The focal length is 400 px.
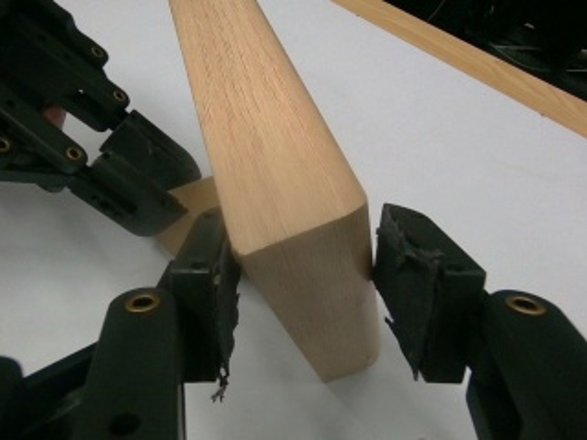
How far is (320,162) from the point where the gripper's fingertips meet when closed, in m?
0.033

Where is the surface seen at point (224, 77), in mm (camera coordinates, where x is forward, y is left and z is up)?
(107, 19, 39)

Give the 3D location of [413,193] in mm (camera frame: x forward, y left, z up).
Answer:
(257, -75, 17)

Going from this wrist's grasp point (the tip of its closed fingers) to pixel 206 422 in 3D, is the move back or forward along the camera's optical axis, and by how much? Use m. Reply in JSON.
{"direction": "forward", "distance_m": 0.047}

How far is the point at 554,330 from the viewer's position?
63 mm

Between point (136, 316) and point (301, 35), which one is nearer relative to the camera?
point (136, 316)

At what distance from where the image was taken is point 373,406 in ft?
0.568

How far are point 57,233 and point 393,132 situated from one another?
0.229 metres

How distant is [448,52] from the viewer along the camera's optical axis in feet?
1.387

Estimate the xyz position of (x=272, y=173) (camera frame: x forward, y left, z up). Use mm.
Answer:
(86, 5, 10)

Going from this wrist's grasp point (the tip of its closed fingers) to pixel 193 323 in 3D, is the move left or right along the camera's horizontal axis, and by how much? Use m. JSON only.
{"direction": "left", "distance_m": 0.020}

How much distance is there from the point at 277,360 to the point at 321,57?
26.9 centimetres

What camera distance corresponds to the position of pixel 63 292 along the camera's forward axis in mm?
186

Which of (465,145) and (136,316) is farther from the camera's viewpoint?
(465,145)

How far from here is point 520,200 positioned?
264mm

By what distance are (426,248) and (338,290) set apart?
1.07 inches

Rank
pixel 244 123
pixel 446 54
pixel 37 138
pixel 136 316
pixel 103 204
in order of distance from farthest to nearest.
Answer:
pixel 446 54, pixel 103 204, pixel 37 138, pixel 244 123, pixel 136 316

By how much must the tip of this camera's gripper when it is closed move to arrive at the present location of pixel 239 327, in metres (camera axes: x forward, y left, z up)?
(0.075, 0.028, -0.044)

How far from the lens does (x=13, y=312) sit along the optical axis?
0.177m

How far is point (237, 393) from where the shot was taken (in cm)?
16.9

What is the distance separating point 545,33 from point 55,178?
6.405 ft

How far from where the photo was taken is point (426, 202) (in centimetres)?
25.4

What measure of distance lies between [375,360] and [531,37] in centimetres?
194.3

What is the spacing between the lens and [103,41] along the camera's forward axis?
0.329 meters

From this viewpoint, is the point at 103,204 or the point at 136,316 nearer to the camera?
the point at 136,316

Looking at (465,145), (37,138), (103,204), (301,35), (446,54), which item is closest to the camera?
(37,138)

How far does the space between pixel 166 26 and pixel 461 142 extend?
0.273 metres
